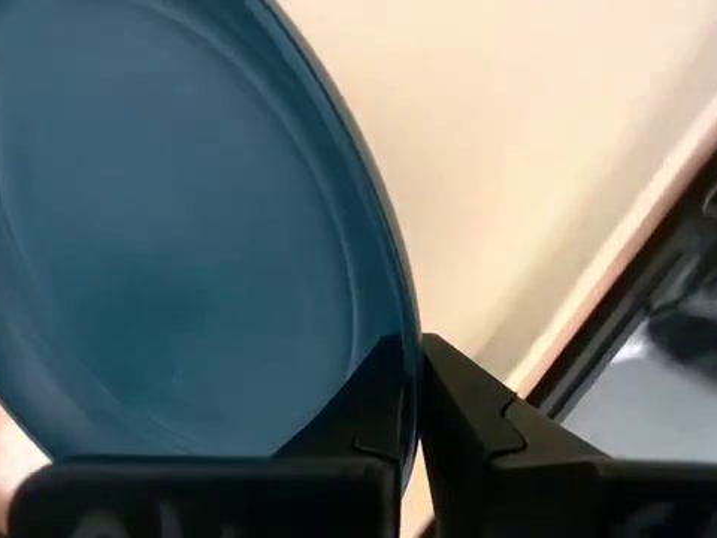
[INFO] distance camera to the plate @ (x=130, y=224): 13.4cm.
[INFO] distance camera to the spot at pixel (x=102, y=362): 15.8cm.
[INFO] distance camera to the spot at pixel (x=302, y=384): 12.8cm.
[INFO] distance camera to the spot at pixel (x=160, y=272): 13.6cm.
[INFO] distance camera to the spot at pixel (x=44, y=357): 16.4cm.
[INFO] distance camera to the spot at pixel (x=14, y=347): 16.4cm.
